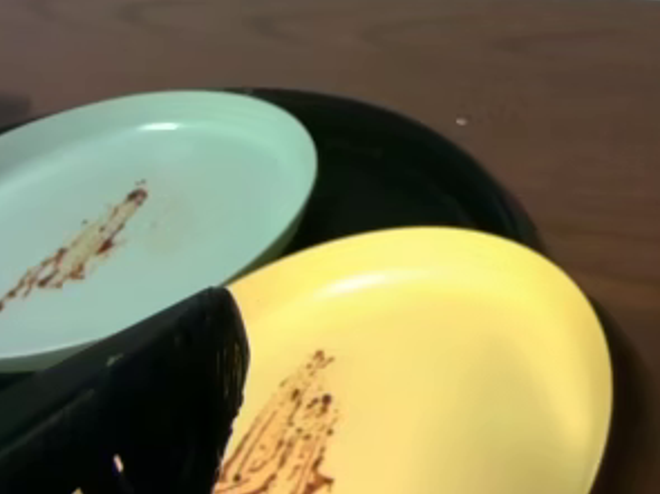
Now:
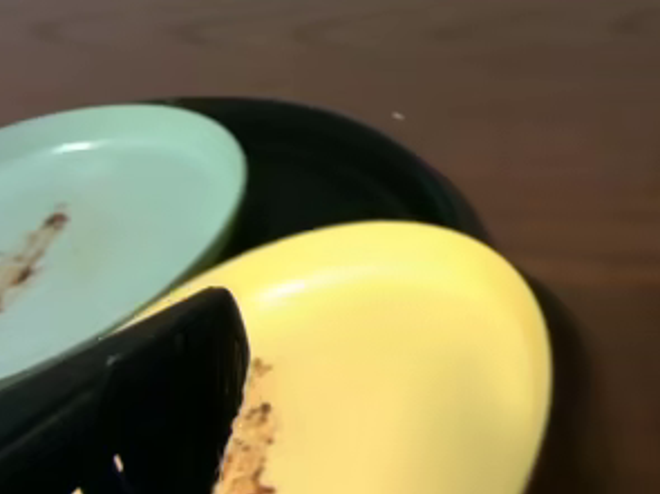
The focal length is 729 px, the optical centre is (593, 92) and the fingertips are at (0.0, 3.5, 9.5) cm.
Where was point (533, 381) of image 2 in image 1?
[591, 401]
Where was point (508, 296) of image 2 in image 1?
[566, 313]
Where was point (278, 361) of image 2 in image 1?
[339, 354]
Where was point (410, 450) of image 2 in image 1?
[463, 456]
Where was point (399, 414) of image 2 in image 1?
[453, 420]
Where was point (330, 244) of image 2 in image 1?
[390, 246]
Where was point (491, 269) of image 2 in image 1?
[548, 284]
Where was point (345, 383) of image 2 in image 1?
[402, 383]
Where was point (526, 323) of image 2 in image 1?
[584, 341]
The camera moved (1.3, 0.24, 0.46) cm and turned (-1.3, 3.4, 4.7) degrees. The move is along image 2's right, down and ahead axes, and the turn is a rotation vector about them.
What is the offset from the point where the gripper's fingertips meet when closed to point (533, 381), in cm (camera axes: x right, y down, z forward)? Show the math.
In image 1: (591, 401)
Lens distortion: small
With the camera's turn undone = (591, 401) rotated by (1.3, -3.4, -4.7) degrees = (572, 383)
Parallax in x = 572 - 533 = 39 px
Pixels from centre = 572 - 593 = -21 px
Depth = (focal length * move right - pixels from centre * move ahead) / parallax = (729 * 1.3 - (-21) * 0.46) / 39 = (947.7 - (-9.66)) / 39 = 957.36 / 39 = 24.5 cm
Right of the camera = (x - centre x) * depth / focal length = (533 - 593) * 24.5 / 729 = -2.0 cm
Down from the camera = (y - centre y) * depth / focal length = (381 - 92) * 24.5 / 729 = 9.7 cm
From the fingertips = (right, down, depth) - fingertips = (-2.0, 9.7, 24.5) - (0.0, 3.5, 9.5) = (-2.0, 6.2, 15.0) cm
Between the fingers? no
